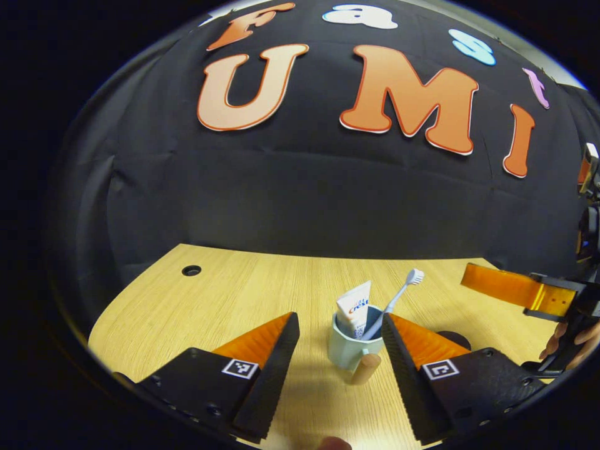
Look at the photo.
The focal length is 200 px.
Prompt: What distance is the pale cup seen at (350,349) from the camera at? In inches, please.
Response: 7.6 in

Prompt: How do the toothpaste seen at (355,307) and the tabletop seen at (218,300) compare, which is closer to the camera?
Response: the toothpaste

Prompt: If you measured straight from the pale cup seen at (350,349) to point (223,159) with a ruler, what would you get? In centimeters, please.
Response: 54.2 cm

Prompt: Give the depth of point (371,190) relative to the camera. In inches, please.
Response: 18.9 in

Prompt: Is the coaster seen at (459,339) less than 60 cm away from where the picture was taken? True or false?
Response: true

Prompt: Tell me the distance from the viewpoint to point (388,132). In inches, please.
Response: 16.2 in

